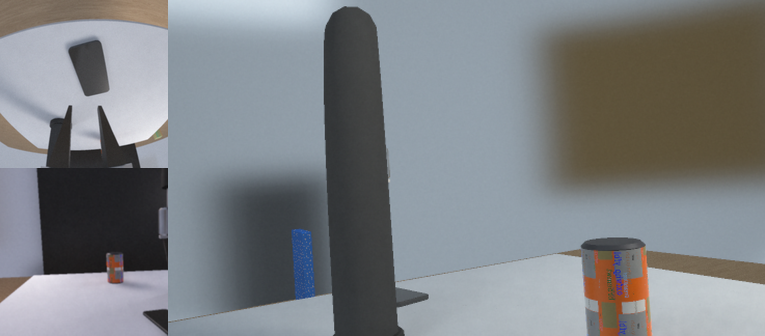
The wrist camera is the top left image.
The distance of the spot at pixel (19,50) from the phone at (90,67) is about 16.7 cm.
In the comparison between the spot at pixel (61,2) and the phone at (90,67), the closer to the camera is the phone at (90,67).
The distance between the lens and the spot at pixel (159,101) is 34.4 cm.
